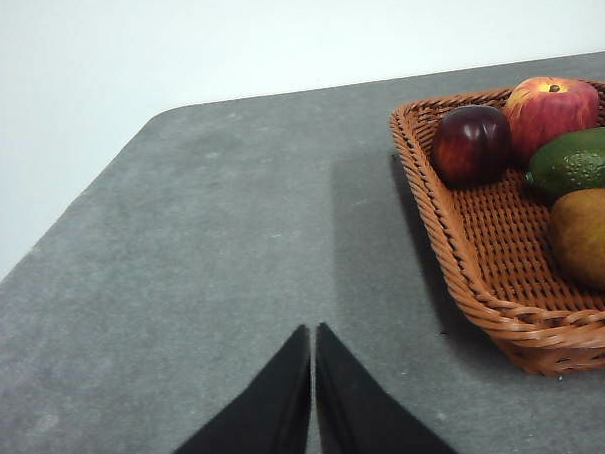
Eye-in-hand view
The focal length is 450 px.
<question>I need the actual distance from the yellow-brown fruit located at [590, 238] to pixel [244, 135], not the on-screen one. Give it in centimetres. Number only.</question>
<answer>43.3</answer>
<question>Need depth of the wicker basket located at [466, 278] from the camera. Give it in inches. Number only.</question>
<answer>8.4</answer>
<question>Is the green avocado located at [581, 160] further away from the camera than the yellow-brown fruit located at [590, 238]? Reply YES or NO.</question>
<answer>YES</answer>
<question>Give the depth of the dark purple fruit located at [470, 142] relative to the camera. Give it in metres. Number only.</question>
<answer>0.341</answer>
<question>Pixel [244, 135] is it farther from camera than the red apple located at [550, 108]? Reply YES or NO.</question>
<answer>YES</answer>
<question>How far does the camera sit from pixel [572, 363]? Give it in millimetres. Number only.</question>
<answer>219</answer>
